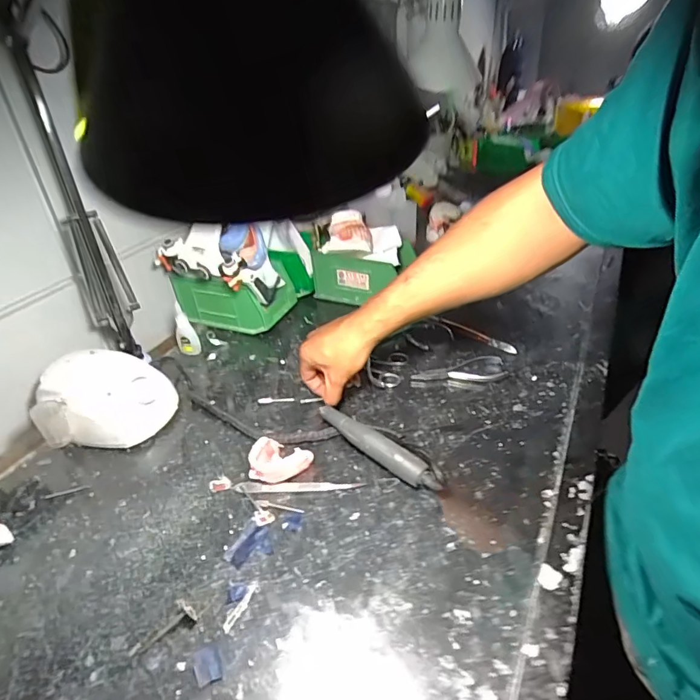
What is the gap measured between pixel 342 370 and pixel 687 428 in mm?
344

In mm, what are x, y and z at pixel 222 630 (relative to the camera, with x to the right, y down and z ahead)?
(-104, 230, 388)

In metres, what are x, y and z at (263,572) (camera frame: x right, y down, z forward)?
(-0.078, 0.201, 0.427)

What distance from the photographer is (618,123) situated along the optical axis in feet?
0.996

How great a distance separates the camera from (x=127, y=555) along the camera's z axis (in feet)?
1.486

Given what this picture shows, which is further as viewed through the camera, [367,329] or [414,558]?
[367,329]

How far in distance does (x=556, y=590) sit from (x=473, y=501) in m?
0.105

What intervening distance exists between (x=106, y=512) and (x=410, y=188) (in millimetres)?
1203

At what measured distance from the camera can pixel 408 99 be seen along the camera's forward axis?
1186 millimetres

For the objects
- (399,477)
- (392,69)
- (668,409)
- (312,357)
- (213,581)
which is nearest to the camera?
(668,409)

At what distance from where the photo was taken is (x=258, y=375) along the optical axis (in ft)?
2.218

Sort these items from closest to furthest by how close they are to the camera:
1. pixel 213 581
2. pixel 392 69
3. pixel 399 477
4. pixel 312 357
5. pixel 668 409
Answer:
pixel 668 409 → pixel 213 581 → pixel 399 477 → pixel 312 357 → pixel 392 69

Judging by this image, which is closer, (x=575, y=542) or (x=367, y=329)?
(x=575, y=542)

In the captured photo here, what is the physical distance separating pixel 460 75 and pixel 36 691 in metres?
1.060

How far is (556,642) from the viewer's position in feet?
1.205

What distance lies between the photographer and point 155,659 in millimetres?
373

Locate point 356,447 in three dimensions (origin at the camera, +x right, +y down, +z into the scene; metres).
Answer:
(0.007, 0.110, 0.537)

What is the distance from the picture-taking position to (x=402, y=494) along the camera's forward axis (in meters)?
0.490

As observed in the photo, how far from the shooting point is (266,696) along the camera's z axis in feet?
1.147

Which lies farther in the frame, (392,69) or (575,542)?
(392,69)

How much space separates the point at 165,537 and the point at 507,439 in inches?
14.92

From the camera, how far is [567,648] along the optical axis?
1.193ft

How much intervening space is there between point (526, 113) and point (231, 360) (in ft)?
4.084
